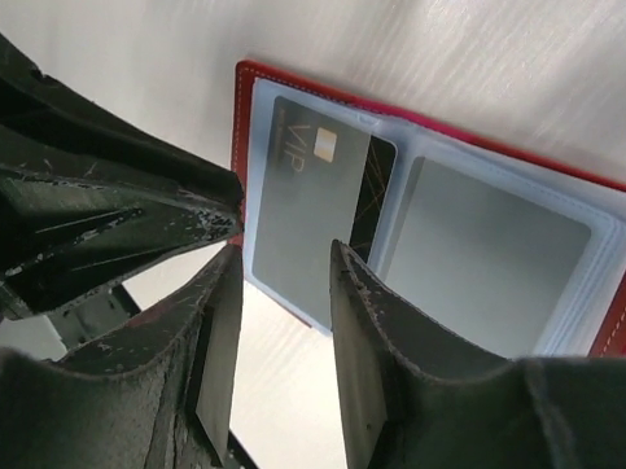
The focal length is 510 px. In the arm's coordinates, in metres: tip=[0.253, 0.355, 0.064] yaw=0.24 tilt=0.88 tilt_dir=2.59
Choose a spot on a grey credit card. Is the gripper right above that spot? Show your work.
Grey credit card: pixel (327, 169)
Going straight down, the gripper lands at: (369, 214)
Offset right in the picture ~ -0.019 m
Offset up in the picture ~ 0.013 m
Picture right, in the arm's axes = (cos(yaw), sin(yaw)) = (cos(0.24), sin(0.24)) = (0.971, 0.238)
Picture up, in the arm's axes = (-sin(yaw), cos(yaw)) = (-0.238, 0.971)
Move = offset right * picture right + offset up * picture up = -0.019 * (0.971, 0.238) + 0.013 * (-0.238, 0.971) = (-0.022, 0.008) m
Goal = tip + move = (0.253, 0.355) + (-0.022, 0.008) = (0.231, 0.363) m
Distance to move = sqrt((-0.022)**2 + 0.008**2) = 0.023 m
Lined up (within 0.02 m)? 0.023 >= 0.02, so no
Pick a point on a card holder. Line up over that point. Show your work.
Card holder: pixel (582, 294)
Going straight down, the gripper lands at: (369, 214)
Offset right in the picture ~ 0.070 m
Offset up in the picture ~ -0.008 m
Picture right, in the arm's axes = (cos(yaw), sin(yaw)) = (cos(0.24), sin(0.24)) = (0.971, 0.238)
Picture up, in the arm's axes = (-sin(yaw), cos(yaw)) = (-0.238, 0.971)
Move = offset right * picture right + offset up * picture up = 0.070 * (0.971, 0.238) + (-0.008) * (-0.238, 0.971) = (0.070, 0.009) m
Goal = tip + move = (0.253, 0.355) + (0.070, 0.009) = (0.323, 0.364) m
Distance to move = sqrt(0.070**2 + 0.009**2) = 0.071 m
Lined up before moving (within 0.02 m)? 0.071 >= 0.02, so no
